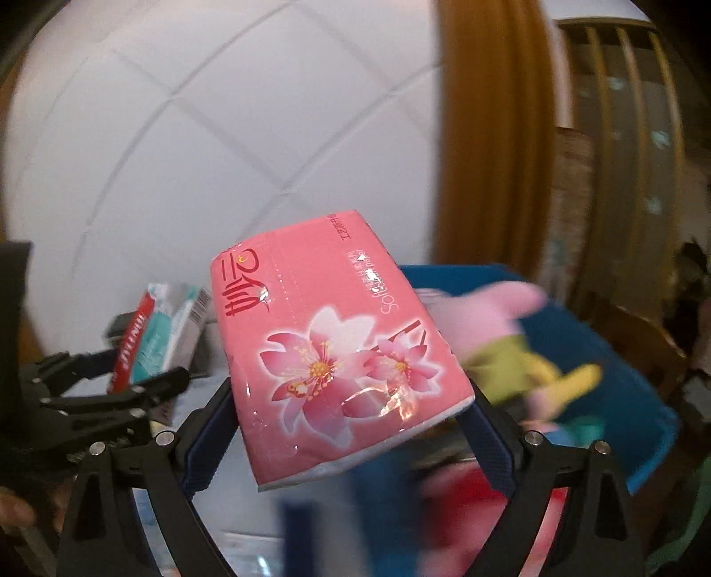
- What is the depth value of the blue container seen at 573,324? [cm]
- About 35 cm.
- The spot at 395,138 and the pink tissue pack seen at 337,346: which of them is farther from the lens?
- The spot at 395,138 is further away.
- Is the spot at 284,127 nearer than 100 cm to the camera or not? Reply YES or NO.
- YES
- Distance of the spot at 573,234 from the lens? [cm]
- About 84 cm.
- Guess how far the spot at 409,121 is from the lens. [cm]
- The spot at 409,121 sits about 64 cm away.
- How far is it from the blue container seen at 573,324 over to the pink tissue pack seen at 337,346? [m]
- Just about 0.47 m.
